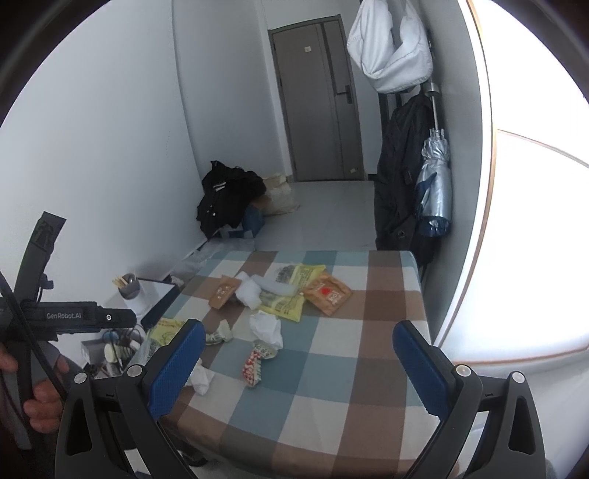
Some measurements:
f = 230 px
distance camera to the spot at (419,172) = 40.5 cm
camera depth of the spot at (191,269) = 107.9 cm
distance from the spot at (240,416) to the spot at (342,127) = 253.6 cm
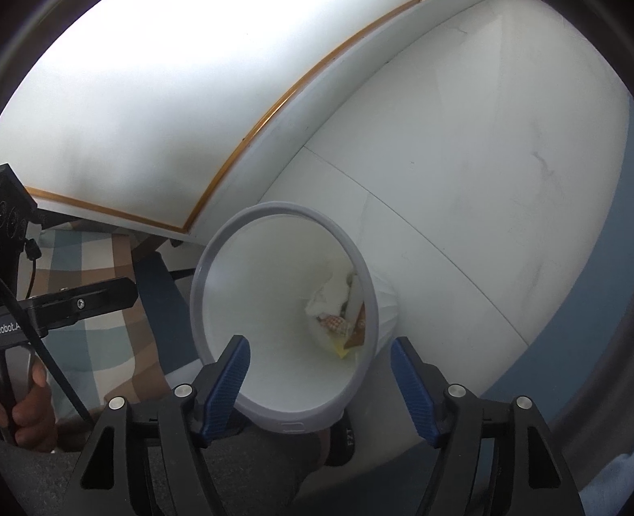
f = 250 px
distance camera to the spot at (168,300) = 38.7 cm
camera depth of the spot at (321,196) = 44.7 cm
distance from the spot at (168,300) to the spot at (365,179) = 40.7 cm
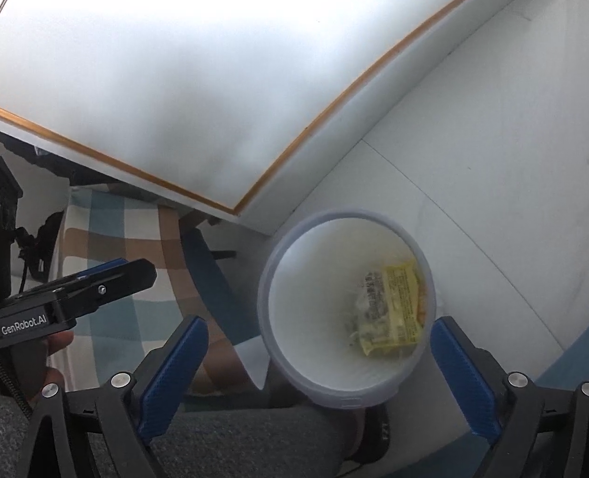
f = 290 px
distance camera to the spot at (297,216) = 61.0 cm
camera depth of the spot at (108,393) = 6.0 cm
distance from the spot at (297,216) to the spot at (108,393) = 56.0 cm
